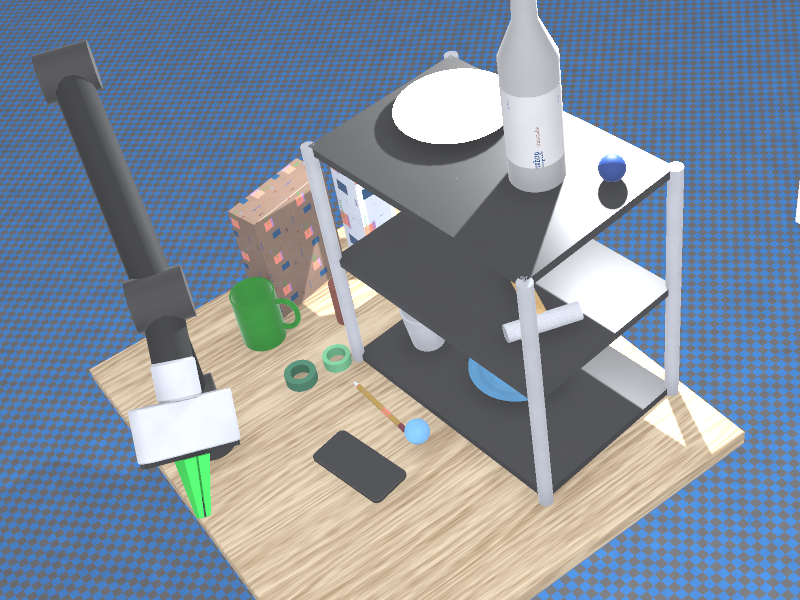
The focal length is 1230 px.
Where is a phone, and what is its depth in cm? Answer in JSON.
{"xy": [359, 466], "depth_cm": 186.7}
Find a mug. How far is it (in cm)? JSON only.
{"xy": [260, 313], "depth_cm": 202.3}
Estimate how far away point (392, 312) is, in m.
2.105
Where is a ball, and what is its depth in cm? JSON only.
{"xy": [612, 168], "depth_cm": 155.8}
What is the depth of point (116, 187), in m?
1.402
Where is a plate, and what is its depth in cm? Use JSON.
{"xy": [450, 106], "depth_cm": 174.4}
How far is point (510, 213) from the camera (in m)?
1.569
